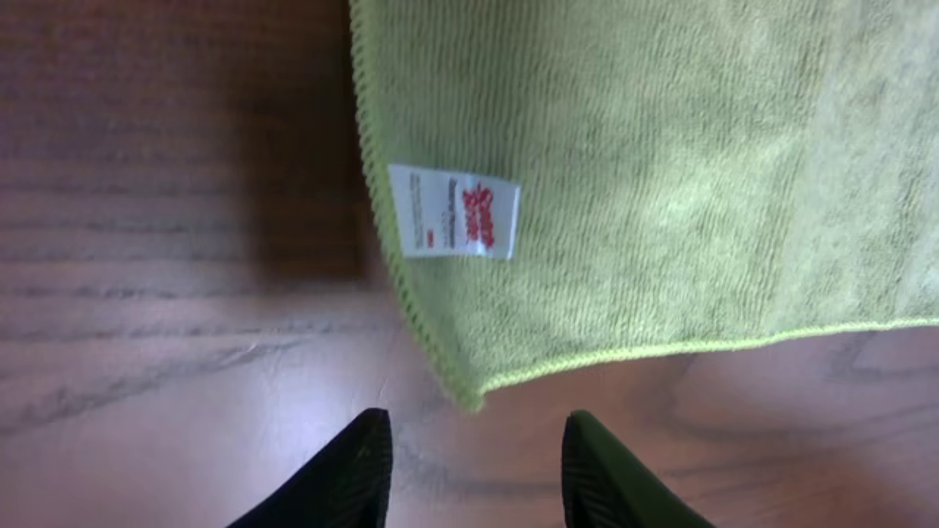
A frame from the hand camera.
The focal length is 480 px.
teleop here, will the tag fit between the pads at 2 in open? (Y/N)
Y
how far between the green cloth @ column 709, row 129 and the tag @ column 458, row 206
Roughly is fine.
about 3 in
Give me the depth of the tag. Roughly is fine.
about 5 in
